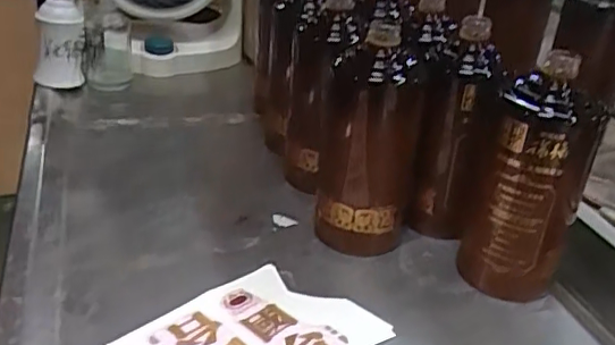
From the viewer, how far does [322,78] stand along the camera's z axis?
1.925 feet

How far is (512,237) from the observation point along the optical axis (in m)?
0.486

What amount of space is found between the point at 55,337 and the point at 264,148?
342 mm

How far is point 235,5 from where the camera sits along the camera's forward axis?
36.94 inches

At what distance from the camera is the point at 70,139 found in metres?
0.703

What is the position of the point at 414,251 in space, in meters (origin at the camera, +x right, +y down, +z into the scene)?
(0.094, 0.069, 0.558)

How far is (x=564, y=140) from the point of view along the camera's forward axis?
0.443m

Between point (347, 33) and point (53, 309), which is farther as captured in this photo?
point (347, 33)

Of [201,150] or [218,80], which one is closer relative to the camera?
[201,150]

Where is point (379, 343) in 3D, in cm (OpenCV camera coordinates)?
(5.1, 12.2, 45.2)

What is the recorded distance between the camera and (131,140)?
0.701 m

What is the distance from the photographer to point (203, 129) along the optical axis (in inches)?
28.88

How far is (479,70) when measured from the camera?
530 mm

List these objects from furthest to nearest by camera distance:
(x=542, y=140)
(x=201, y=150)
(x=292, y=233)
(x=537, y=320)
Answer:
(x=201, y=150)
(x=292, y=233)
(x=537, y=320)
(x=542, y=140)

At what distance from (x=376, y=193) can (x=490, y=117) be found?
0.115 metres

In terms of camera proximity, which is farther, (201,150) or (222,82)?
(222,82)

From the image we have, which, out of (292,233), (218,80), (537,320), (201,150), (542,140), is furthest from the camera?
(218,80)

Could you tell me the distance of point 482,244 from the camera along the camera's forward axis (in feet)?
1.654

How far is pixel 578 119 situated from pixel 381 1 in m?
0.284

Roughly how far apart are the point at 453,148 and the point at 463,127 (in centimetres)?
2.1

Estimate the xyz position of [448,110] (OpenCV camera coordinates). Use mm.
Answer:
(119, -52, 532)

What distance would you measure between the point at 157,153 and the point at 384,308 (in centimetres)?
32.5

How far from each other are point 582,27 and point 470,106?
0.232 metres
